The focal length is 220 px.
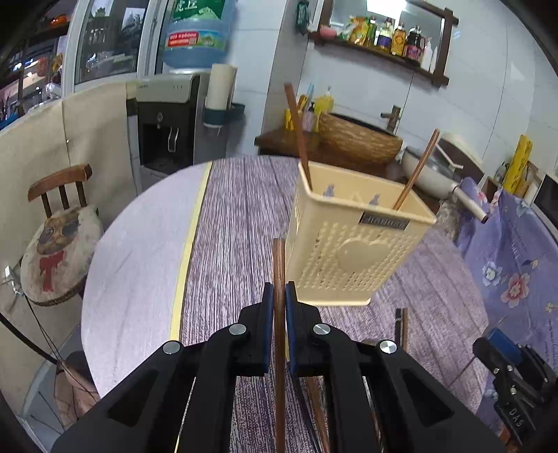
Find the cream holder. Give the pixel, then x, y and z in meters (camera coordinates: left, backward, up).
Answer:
(353,254), at (-0.071, -0.198, -0.019)

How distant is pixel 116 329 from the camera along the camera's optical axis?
17.4 centimetres

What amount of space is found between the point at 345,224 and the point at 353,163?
2.168ft

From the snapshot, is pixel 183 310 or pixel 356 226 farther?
pixel 183 310

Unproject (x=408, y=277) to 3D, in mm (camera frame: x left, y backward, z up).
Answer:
(-231, -330, -78)

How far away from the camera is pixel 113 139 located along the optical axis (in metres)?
0.614

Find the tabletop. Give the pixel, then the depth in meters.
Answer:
(238, 222), 0.360 meters

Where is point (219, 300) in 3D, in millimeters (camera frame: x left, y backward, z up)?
(72, -243, -80)

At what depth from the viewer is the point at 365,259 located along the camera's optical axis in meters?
0.204

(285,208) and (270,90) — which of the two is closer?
(285,208)

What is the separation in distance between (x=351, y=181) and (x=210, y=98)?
641 millimetres

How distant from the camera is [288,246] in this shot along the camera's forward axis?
0.785 ft

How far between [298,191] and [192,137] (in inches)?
26.10

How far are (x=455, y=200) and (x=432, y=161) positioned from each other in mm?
184

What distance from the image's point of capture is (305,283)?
233 millimetres

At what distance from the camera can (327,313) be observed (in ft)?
0.834

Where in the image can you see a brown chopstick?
(279, 265)

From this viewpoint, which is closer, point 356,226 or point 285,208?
point 356,226

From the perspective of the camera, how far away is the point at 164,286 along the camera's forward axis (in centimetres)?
23.7

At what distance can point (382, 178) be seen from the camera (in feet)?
2.276
